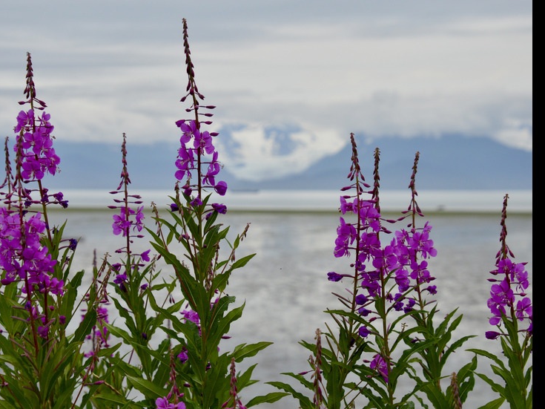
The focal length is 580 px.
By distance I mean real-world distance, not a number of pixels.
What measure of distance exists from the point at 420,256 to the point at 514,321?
0.63 meters

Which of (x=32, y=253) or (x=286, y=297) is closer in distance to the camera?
(x=32, y=253)

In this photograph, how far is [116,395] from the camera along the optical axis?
330cm

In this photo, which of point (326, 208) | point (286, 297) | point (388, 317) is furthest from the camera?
point (326, 208)

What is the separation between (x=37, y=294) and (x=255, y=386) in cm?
376

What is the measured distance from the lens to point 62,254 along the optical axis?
3.31 m

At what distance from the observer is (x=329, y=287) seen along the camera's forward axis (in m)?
11.3

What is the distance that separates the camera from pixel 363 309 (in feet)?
10.3

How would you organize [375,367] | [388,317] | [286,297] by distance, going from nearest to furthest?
[375,367] → [388,317] → [286,297]

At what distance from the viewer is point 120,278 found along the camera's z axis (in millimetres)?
3692

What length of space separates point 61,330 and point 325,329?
5462mm

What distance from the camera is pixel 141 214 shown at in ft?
12.9

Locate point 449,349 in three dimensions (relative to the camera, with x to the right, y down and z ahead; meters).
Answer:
(1.04, 0.85, 3.44)

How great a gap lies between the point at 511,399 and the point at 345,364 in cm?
112

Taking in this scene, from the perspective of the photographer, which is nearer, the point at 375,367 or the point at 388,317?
the point at 375,367

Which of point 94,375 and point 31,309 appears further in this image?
point 94,375

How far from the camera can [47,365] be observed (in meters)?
2.80

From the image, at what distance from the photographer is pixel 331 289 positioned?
11309 mm

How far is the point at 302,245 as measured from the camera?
58.2 feet

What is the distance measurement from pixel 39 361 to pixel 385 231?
74.1 inches

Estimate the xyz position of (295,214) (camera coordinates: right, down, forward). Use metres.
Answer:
(1.24, 0.57, 31.40)

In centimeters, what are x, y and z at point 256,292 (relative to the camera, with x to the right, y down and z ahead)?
(-31, 166, 1083)

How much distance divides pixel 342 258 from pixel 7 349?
13.0 metres
